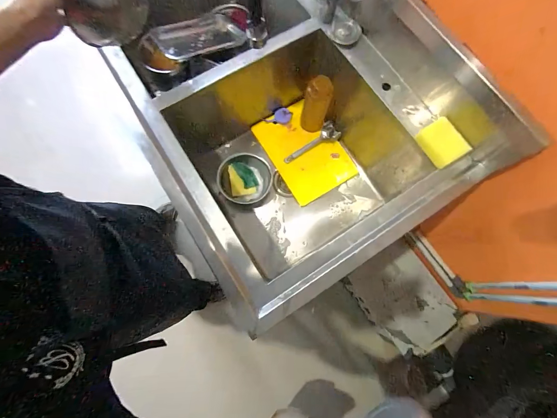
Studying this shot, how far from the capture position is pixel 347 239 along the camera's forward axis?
0.63 meters

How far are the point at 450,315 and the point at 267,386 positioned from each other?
906 millimetres

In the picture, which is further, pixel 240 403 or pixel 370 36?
pixel 240 403

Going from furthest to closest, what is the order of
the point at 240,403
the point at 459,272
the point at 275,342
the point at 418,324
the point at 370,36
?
1. the point at 275,342
2. the point at 240,403
3. the point at 418,324
4. the point at 459,272
5. the point at 370,36

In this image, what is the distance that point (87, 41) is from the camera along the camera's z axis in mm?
549

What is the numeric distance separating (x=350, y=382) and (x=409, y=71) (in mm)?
1325

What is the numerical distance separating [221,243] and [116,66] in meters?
0.55

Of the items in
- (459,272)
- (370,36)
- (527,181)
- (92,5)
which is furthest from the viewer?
(459,272)

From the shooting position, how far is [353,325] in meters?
1.47

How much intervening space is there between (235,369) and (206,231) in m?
1.11

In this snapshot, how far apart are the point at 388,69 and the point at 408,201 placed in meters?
0.39

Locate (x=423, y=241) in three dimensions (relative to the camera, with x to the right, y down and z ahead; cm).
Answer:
(59.7, 13.4, 112.2)

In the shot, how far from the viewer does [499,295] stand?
2.980 ft

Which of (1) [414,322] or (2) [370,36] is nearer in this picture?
(2) [370,36]

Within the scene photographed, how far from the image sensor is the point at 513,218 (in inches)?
28.63

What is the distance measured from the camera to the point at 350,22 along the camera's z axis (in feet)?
2.52

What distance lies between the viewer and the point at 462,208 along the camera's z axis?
2.835ft

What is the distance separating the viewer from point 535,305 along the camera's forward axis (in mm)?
801

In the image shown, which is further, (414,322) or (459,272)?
(414,322)

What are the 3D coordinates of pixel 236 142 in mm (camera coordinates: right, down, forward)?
(-152, -242, 997)

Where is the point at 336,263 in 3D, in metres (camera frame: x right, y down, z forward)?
(0.128, 0.119, 0.604)

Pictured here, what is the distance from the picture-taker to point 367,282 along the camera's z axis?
128.6 centimetres

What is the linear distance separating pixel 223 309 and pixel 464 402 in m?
1.16
